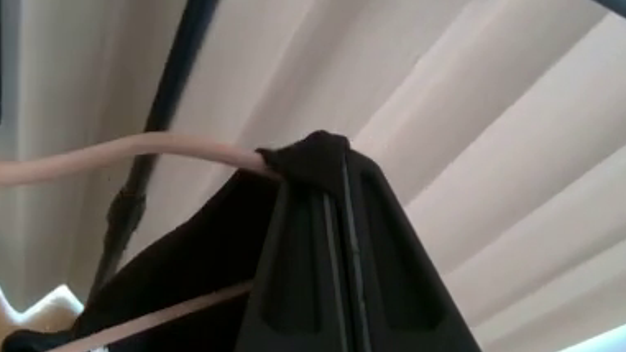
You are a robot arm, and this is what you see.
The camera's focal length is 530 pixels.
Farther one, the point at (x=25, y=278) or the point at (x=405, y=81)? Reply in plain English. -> For the point at (x=25, y=278) versus the point at (x=405, y=81), the deeper object is the point at (x=25, y=278).
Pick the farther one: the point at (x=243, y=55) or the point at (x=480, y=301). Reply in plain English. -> Comparing the point at (x=480, y=301) and the point at (x=243, y=55), the more distant object is the point at (x=480, y=301).
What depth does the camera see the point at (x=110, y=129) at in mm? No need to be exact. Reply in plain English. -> Seen from the camera, the point at (x=110, y=129) lies at a depth of 743 mm.
